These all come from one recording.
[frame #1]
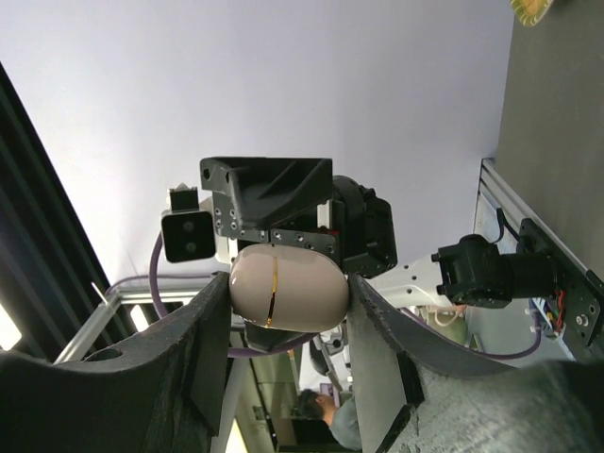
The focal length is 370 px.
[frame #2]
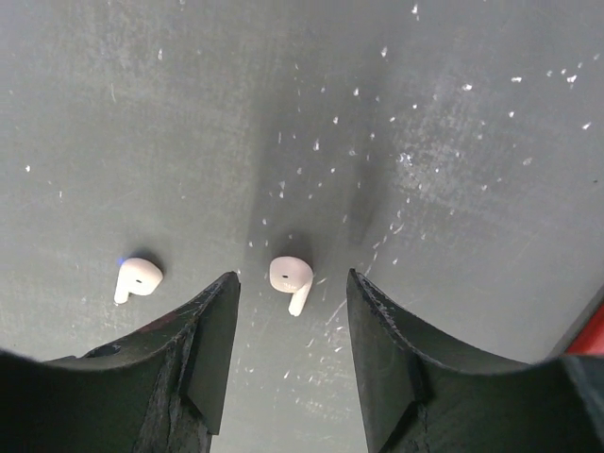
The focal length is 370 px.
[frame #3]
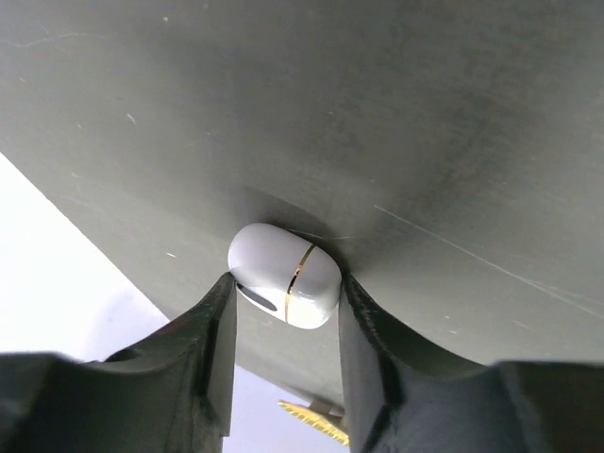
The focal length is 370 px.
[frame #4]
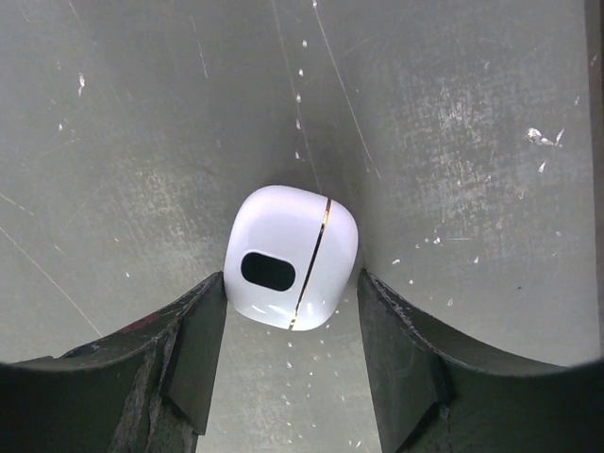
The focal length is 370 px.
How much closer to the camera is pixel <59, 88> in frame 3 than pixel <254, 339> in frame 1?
5.9 cm
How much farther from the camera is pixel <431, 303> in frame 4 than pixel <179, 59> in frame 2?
2.3 cm
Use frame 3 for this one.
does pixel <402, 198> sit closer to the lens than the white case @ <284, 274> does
yes
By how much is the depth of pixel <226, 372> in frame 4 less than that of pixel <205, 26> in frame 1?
46.1 cm
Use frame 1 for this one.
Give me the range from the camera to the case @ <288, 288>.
13.2 cm
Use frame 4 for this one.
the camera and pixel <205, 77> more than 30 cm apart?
no
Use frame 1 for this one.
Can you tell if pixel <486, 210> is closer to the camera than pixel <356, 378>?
no
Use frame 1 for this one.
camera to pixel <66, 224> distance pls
200.5 cm
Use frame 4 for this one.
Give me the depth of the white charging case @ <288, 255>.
12.5 cm
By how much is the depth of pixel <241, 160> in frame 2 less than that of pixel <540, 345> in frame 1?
40.7 cm
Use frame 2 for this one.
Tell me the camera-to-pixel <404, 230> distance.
15.1 cm
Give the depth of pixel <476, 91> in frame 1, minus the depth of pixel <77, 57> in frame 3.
55.8 cm
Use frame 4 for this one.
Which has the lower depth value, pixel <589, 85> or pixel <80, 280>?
pixel <589, 85>
